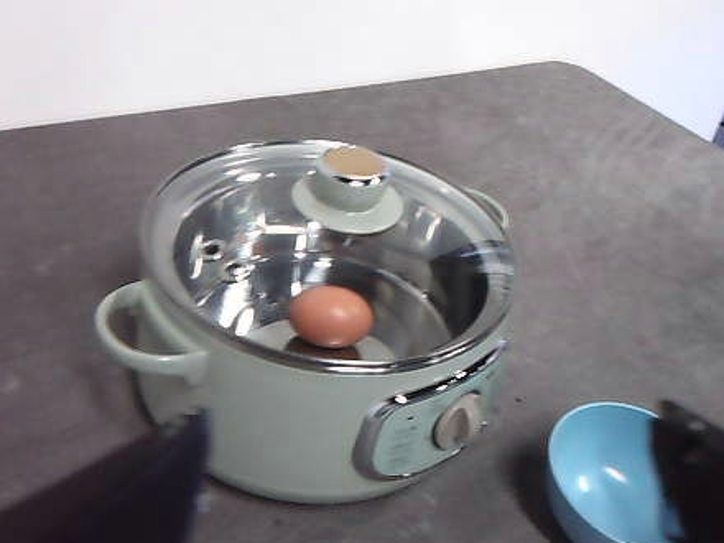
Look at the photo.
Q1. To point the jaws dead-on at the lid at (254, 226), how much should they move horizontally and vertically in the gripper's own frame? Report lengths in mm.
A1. The in-plane displacement from the gripper axis to the lid at (254, 226) amounts to 127 mm to the left and 80 mm down.

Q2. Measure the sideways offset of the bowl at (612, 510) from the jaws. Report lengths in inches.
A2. About 4.9 in to the right.

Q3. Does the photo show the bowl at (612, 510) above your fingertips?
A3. No.

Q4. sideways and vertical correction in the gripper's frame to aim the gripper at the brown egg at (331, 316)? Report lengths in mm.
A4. Move the gripper 70 mm to the left and 134 mm down.

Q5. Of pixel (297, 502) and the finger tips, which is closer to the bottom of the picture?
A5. Pixel (297, 502) is nearer the bottom of the picture than the finger tips.

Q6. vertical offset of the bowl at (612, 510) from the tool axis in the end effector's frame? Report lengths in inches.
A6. The up/down offset of the bowl at (612, 510) from the tool axis, in the gripper frame, is 10.2 in down.

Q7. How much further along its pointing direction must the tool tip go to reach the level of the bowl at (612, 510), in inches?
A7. About 12.2 in, forward only.

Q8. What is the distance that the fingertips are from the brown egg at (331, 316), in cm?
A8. Looks like 38.8 cm.

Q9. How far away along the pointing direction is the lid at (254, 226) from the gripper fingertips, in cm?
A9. 39.4 cm in the pointing direction.

